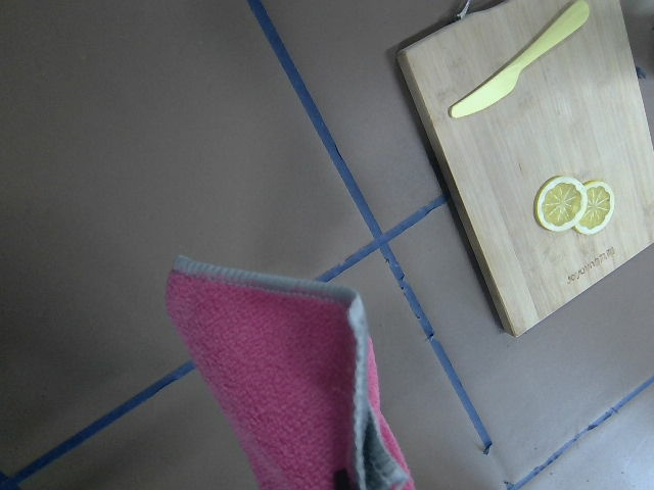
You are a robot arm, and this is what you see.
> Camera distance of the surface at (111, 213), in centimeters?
38.4 cm
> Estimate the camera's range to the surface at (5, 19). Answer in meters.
0.333 m
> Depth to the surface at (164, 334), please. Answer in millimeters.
419 mm
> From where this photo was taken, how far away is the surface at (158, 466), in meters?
0.447 m
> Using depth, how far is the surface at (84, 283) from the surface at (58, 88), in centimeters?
15.3 cm
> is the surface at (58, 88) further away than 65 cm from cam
no
